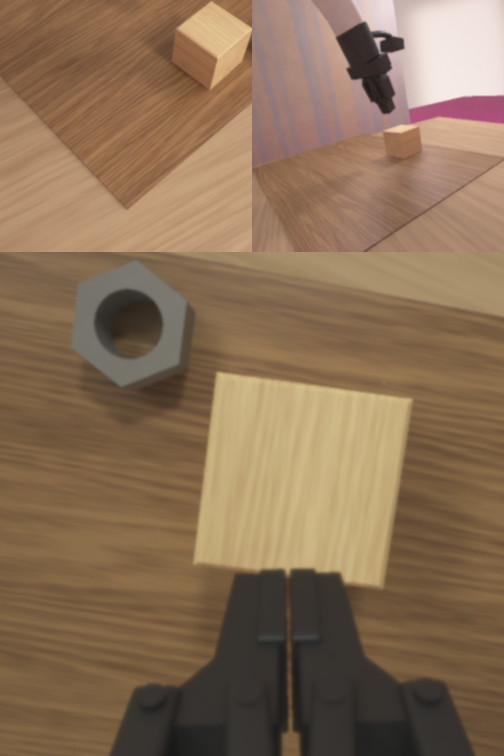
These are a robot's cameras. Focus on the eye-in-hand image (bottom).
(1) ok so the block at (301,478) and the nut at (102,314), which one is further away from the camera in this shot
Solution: The nut
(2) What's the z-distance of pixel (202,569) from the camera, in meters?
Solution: 0.234 meters
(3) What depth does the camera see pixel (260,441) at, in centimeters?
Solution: 16.7 centimeters
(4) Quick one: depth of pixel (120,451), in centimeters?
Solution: 22.8 centimeters
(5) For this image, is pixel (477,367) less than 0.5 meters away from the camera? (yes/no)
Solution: Yes
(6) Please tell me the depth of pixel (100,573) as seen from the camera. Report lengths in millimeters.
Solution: 236 millimeters
